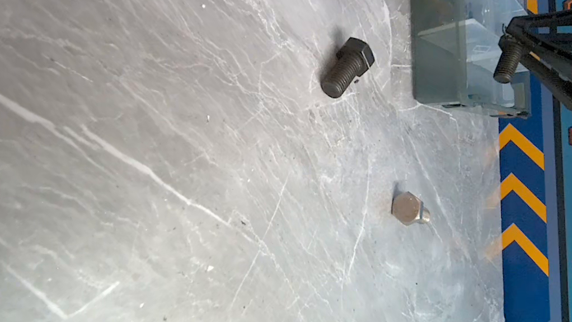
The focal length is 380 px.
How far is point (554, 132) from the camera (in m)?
0.63
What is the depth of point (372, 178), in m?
0.31
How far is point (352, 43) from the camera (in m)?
0.26
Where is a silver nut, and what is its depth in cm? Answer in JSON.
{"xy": [408, 209], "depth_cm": 32.7}
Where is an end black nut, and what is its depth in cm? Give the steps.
Position in the image: (352, 65)
Edge pixels: (324, 93), (367, 44)
Span in the image = sqrt((367 - 324)**2 + (93 - 44)**2) = 65 px
Actual span ~ 4.3 cm
Distance from the camera = focal length * actual span / span in the image = 380 * 4.3 / 65 = 25.1 cm
